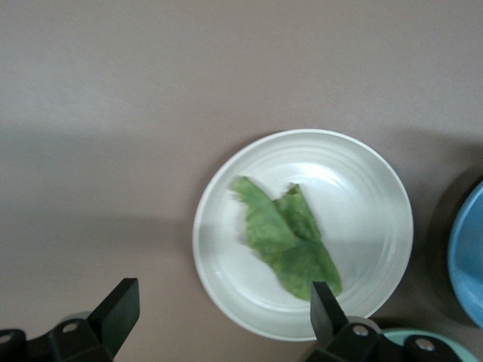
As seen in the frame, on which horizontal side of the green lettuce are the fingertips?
left
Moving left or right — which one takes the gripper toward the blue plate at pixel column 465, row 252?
right
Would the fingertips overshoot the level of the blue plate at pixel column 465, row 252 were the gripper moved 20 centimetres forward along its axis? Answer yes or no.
yes
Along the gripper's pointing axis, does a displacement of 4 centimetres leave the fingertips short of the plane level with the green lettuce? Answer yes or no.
yes
